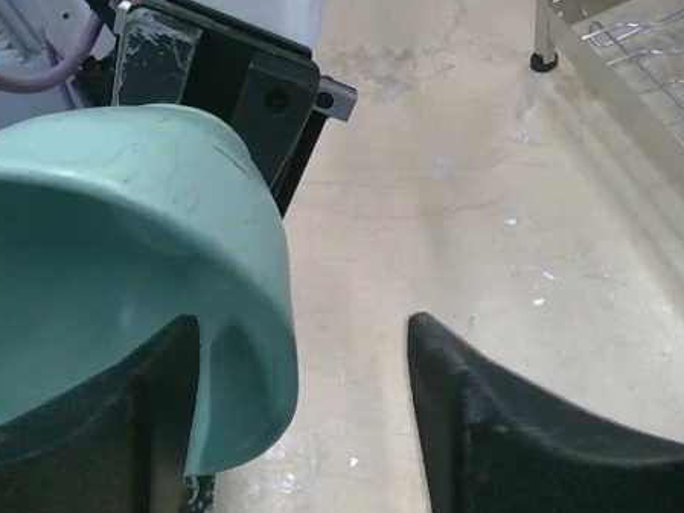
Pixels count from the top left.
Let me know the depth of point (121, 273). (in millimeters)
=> 159 millimeters
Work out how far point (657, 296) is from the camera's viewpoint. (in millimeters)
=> 398 millimeters
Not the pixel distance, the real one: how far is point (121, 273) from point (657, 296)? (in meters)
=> 0.357 meters
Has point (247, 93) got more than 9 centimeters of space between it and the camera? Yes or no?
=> yes
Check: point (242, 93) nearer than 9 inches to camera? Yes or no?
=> yes
